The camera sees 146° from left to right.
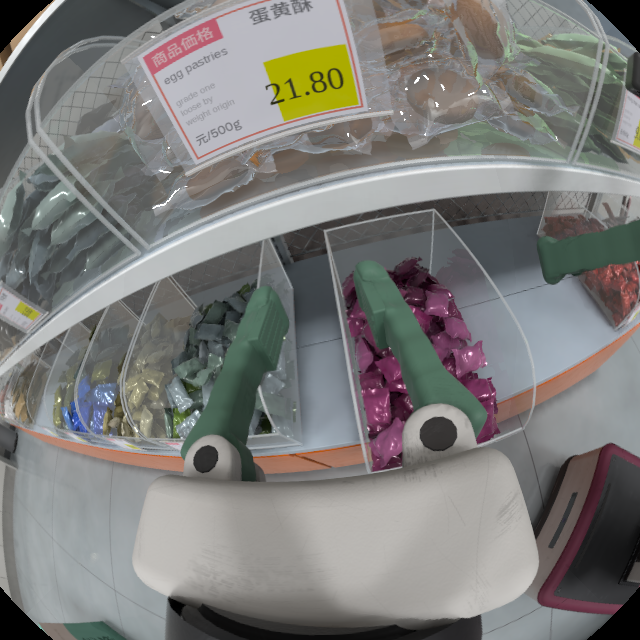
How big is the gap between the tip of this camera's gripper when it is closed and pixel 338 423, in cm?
27.1

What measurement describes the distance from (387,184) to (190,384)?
42.6 cm

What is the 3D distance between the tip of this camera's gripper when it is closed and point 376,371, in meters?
0.209

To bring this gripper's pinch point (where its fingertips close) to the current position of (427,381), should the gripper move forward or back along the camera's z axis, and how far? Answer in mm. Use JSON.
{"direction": "back", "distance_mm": 69}

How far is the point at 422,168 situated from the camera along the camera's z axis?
0.331 feet

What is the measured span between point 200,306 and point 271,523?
0.561 m

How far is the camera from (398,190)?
0.106 m

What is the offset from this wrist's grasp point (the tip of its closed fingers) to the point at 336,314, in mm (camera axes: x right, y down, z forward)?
(32, 1, 339)

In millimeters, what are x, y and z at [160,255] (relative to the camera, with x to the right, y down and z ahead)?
(-89, -36, 118)

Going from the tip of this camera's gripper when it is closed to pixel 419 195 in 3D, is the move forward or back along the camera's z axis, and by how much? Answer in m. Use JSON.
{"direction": "back", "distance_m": 0.027}

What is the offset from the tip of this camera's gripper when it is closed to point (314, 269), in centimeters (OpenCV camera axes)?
(-1.2, -10.4, 43.5)

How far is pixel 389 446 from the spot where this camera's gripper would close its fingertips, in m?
0.206

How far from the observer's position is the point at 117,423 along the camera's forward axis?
1.201 feet

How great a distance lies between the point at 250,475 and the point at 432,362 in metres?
0.067

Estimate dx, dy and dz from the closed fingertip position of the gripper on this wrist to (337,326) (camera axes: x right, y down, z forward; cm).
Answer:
(3.2, 2.4, 32.2)

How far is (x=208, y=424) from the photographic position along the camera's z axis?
0.242ft

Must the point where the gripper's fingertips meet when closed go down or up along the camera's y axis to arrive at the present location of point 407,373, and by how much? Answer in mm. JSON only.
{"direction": "down", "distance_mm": 29}

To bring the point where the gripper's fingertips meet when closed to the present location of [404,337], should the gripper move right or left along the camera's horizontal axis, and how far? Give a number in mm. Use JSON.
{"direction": "right", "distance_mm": 30}

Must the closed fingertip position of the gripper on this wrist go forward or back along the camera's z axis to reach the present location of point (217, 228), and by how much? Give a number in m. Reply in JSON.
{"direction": "back", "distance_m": 0.023}

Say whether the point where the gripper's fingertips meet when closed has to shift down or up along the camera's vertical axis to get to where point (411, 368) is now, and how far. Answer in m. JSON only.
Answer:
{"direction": "down", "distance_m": 0.027}
